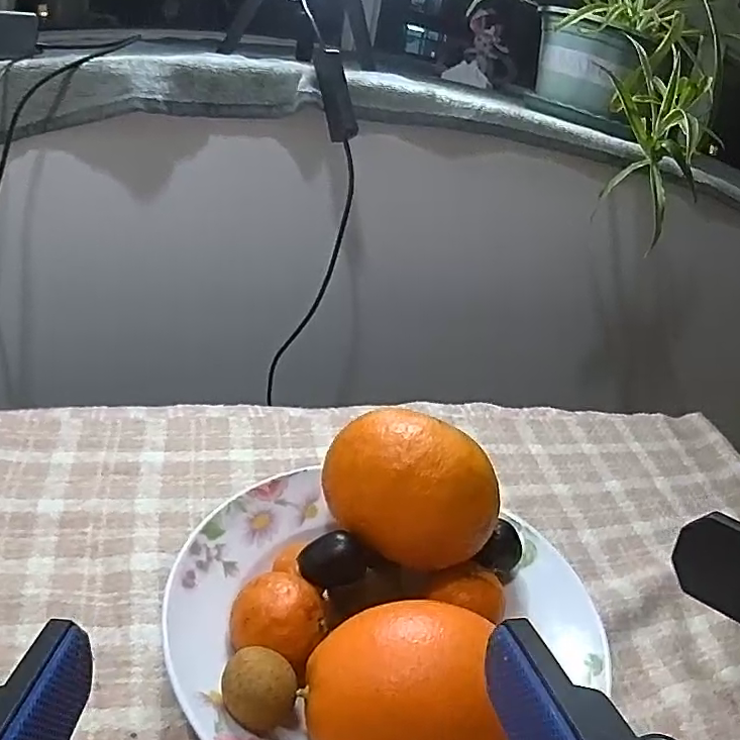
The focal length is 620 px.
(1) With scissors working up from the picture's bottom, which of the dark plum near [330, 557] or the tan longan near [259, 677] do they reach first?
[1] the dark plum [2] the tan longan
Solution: [2] the tan longan
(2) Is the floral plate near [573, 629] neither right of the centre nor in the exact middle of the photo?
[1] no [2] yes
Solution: [1] no
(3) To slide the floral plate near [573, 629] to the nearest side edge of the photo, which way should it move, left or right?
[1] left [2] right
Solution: [2] right
